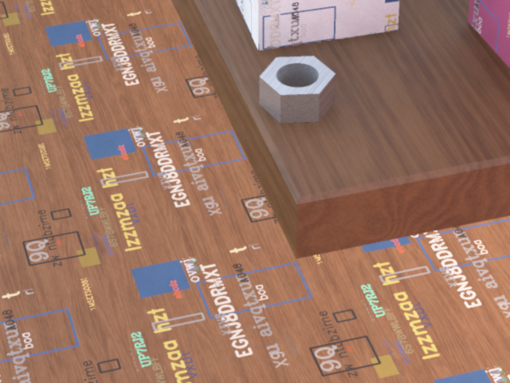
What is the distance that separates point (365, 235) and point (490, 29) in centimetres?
11.2

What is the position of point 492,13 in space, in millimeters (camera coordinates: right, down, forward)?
(96, -72, 642)

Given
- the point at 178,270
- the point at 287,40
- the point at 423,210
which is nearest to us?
the point at 423,210

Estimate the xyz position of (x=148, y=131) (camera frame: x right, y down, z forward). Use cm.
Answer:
(-14.4, -8.1, 214.2)

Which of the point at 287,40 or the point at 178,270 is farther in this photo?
the point at 178,270

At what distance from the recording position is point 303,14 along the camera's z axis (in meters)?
0.645

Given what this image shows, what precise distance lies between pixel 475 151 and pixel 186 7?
17.1cm

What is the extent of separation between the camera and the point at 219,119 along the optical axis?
2.162 meters

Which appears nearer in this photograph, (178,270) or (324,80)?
(324,80)

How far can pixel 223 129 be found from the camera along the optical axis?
2144mm

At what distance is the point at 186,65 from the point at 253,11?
1.621 m

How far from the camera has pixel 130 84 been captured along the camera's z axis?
7.313 ft

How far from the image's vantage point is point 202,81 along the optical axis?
87.88 inches

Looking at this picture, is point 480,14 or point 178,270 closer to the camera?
point 480,14

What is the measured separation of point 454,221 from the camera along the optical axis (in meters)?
0.605

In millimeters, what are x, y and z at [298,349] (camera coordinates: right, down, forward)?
(50, 181, 1812)

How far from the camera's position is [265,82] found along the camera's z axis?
61.0 cm

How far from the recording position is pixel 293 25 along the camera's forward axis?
25.48 inches

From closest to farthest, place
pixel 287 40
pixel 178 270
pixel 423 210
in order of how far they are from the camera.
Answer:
pixel 423 210 < pixel 287 40 < pixel 178 270

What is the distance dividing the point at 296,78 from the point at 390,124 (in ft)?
0.140

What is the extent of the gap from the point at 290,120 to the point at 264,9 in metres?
0.055

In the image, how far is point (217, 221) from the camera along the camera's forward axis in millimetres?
1992
